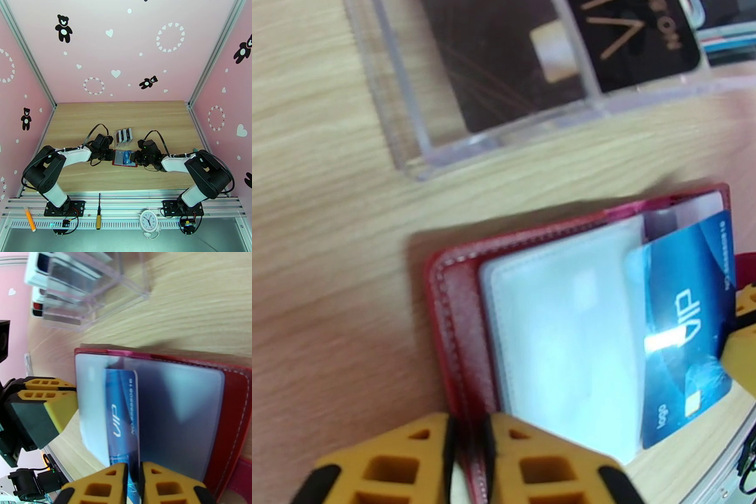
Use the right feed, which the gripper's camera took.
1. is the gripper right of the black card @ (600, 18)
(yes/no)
No
